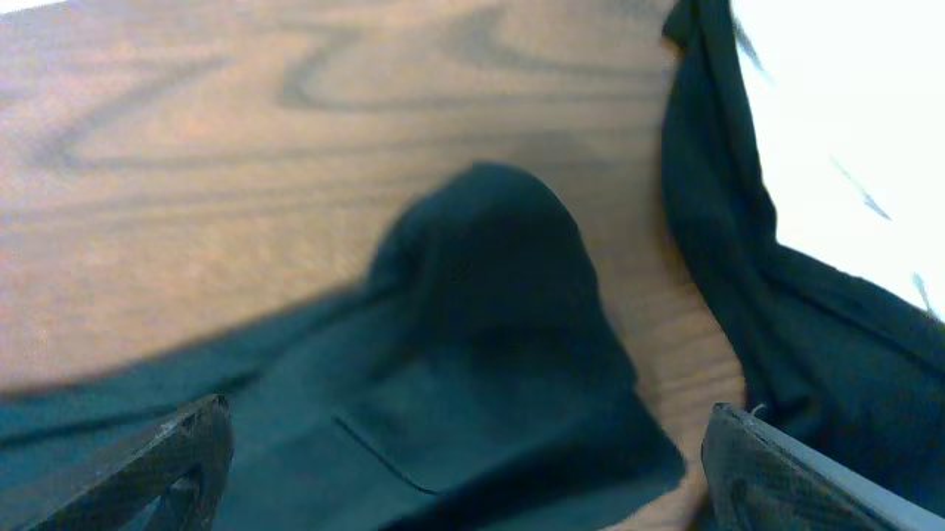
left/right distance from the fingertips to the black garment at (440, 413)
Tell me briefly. Something like 1.1 centimeters to the left.
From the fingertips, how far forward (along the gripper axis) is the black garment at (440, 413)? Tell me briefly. 7.8 centimeters more.
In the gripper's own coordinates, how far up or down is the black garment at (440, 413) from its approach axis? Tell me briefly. Move the gripper 6.4 centimeters down.
